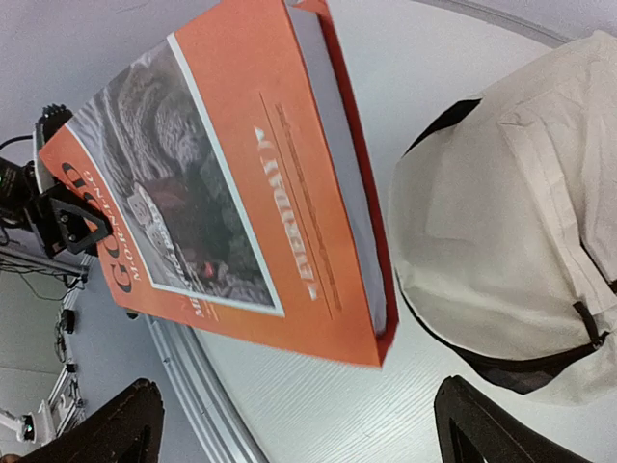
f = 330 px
Input: What is the Euclidean distance between pixel (531, 280) and pixel (419, 122)? I need it in meters. Digits only.
Output: 0.253
Input: Checking: how far is pixel (560, 265) from my camera right now? I need it in meters. Digits only.
Output: 0.248
Input: What's the camera's distance to pixel (257, 385)? I need it in meters. Digits only.
Output: 0.433
Input: Which one's nearer, pixel (299, 87) or pixel (531, 280)?
Output: pixel (299, 87)
Input: Tell me which of pixel (419, 122) and pixel (138, 359) is more distant from the lens.
Output: pixel (138, 359)
Input: Please tell me the depth of pixel (36, 204) as seen from the camera. I need it in meters. Digits only.
Output: 0.246
Input: Not the pixel distance, the real one: how far is pixel (138, 359) from pixel (560, 265)? I need it in meters. Digits only.
Output: 0.701
